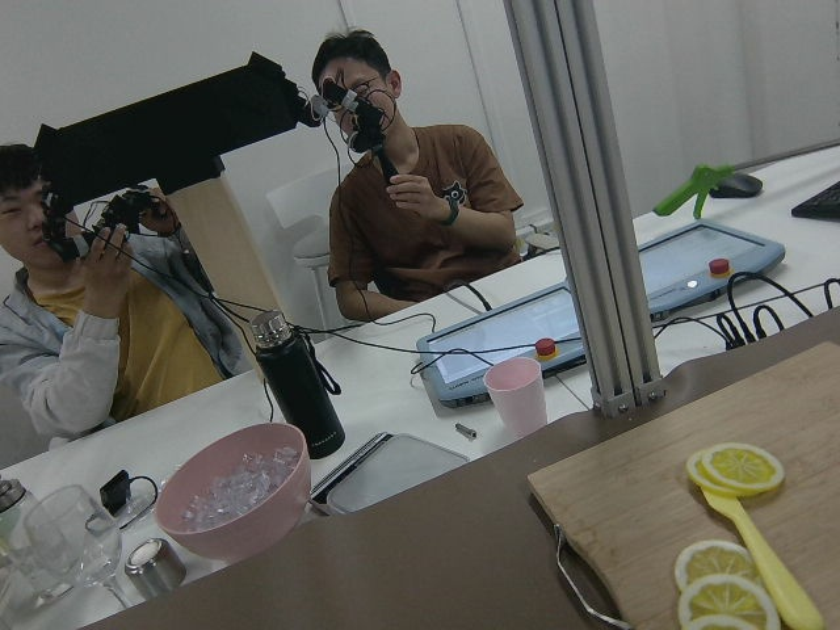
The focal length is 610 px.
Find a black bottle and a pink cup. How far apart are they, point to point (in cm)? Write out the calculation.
Black bottle: at (284, 357), depth ≈ 83.8 cm
Pink cup: at (515, 379), depth ≈ 82.2 cm
Gap in the image plane ≈ 31.6 cm
Depth gap = 83.8 − 82.2 = 1.6 cm
Total distance = √(gap in the image plane² + depth gap²) = √(31.6² + 1.6²) = 31.6 cm
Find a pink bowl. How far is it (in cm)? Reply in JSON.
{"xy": [252, 532], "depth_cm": 67.0}
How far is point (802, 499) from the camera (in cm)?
44.7
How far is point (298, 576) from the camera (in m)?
0.559
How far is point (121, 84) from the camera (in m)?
2.116
